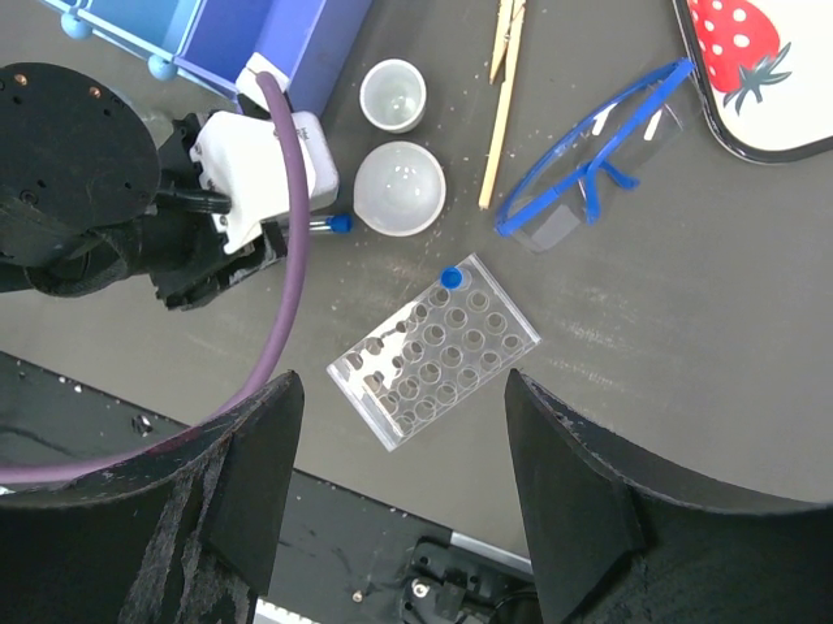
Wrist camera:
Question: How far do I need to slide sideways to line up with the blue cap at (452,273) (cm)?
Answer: 2.5 cm to the right or so.

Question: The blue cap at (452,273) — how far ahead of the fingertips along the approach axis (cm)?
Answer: Approx. 13.2 cm.

